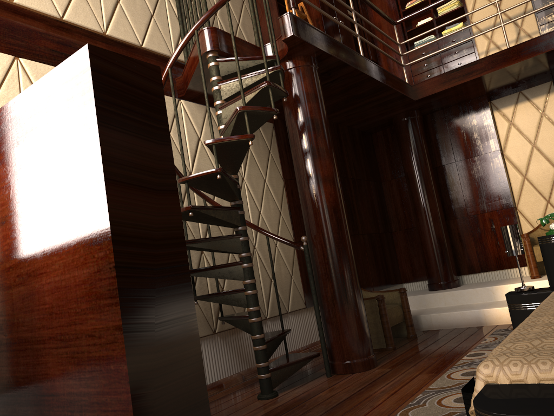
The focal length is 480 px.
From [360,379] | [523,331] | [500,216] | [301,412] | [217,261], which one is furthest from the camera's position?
[500,216]

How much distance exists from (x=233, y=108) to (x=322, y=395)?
5.89 feet

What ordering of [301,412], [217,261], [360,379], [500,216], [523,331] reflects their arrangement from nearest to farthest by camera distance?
1. [523,331]
2. [301,412]
3. [360,379]
4. [217,261]
5. [500,216]

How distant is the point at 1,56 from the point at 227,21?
2241mm

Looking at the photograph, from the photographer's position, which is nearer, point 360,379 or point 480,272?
point 360,379

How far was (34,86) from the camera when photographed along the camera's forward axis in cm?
179

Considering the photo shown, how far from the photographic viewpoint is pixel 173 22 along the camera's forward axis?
3.79 meters

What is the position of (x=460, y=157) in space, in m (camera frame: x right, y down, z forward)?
(2.00, -0.55, 5.22)

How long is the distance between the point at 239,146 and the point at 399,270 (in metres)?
3.46

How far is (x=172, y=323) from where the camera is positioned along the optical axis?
1606 mm

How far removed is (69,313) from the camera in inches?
64.0

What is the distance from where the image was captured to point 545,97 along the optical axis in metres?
4.83

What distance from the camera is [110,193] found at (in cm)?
152

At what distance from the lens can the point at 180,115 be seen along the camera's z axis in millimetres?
3626

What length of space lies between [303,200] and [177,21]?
70.9 inches

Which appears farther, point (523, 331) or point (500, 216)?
point (500, 216)

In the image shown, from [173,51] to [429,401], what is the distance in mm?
2998

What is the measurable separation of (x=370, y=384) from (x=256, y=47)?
240cm

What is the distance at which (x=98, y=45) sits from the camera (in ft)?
10.7

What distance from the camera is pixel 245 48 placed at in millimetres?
3393

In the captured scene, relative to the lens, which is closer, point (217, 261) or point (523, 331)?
point (523, 331)

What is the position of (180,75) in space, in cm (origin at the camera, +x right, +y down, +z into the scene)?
(-78, -107, 386)

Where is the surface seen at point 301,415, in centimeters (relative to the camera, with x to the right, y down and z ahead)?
(12, 104, 240)
